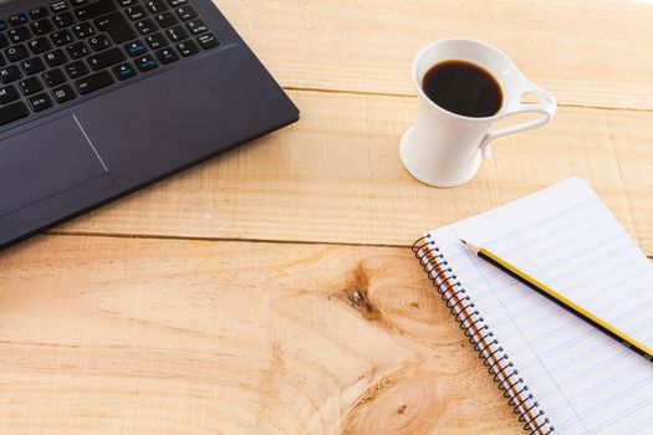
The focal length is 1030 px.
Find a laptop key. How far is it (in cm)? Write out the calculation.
Position in the image: (116, 27)
Opposite edges: (96, 19), (134, 37)
Apparent size = √((134 − 96)² + (37 − 19)²) = 42 px
Real size ≈ 3.2 cm
Depth = focal length × real size / apparent size = 1030 × 3.2 / 42 = 78.5 cm
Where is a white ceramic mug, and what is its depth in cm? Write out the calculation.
Position in the image: (462, 134)
Opposite edges: (414, 177), (511, 62)
Apparent size = √((511 − 414)² + (177 − 62)²) = 150 px
Real size ≈ 10.7 cm
Depth = focal length × real size / apparent size = 1030 × 10.7 / 150 = 73.5 cm
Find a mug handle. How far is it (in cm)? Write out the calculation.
Position in the image: (523, 108)
Opposite edges: (483, 151), (550, 93)
Apparent size = √((550 − 483)² + (151 − 93)²) = 89 px
Real size ≈ 6.0 cm
Depth = focal length × real size / apparent size = 1030 × 6.0 / 89 = 69.4 cm
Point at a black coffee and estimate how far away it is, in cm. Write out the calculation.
Position in the image: (463, 88)
Opposite edges: (424, 76), (501, 102)
Apparent size = √((501 − 424)² + (102 − 76)²) = 81 px
Real size ≈ 5.7 cm
Depth = focal length × real size / apparent size = 1030 × 5.7 / 81 = 72.5 cm
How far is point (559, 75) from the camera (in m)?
0.841
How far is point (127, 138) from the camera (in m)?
0.732
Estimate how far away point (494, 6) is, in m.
0.878
